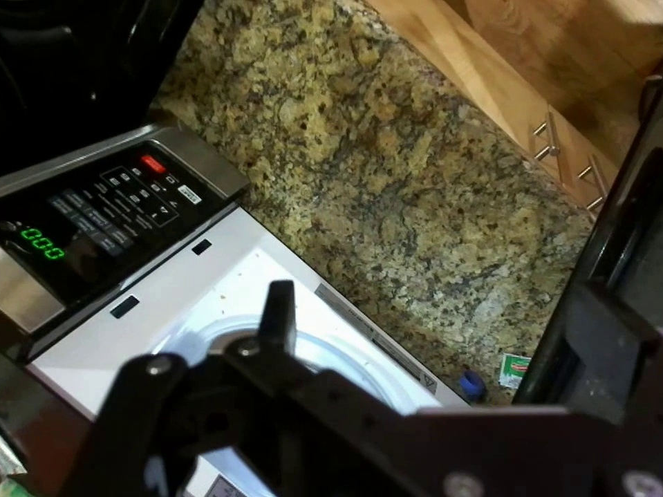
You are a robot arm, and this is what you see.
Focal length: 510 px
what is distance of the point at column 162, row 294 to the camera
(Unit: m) Looks like 0.390 meters.
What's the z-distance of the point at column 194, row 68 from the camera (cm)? Approximately 49.3 centimeters.
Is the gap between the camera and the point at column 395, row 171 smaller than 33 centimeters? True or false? false
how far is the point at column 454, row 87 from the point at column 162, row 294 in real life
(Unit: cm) Approximately 29.4 centimeters.
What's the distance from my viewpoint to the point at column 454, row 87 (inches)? It's 16.9 inches away.
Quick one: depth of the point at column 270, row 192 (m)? I'd say 0.526 meters.
